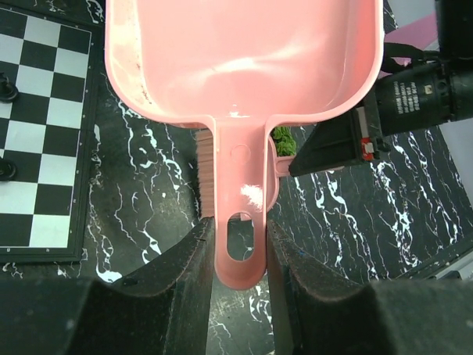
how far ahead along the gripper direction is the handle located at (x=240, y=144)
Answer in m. It's 0.025 m.
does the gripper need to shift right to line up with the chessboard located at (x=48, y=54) No.
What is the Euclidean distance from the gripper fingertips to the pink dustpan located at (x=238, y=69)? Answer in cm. 8.4 cm.
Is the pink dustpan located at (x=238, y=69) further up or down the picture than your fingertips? The pink dustpan located at (x=238, y=69) is further up in the picture.
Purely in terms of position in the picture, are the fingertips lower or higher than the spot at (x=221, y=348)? In the picture, the fingertips appear higher than the spot at (x=221, y=348).
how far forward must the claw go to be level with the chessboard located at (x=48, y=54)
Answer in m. About 0.290 m along the axis.
